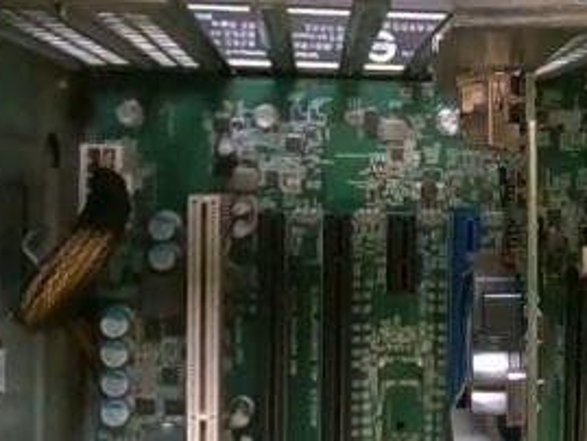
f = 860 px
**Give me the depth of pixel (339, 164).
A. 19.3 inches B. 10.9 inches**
B

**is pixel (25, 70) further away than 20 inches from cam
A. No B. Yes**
A

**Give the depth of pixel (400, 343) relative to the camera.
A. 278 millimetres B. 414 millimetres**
A

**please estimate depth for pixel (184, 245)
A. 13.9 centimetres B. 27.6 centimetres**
B

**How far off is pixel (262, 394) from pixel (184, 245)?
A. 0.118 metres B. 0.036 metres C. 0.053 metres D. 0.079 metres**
C

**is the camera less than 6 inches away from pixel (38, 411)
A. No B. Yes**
A

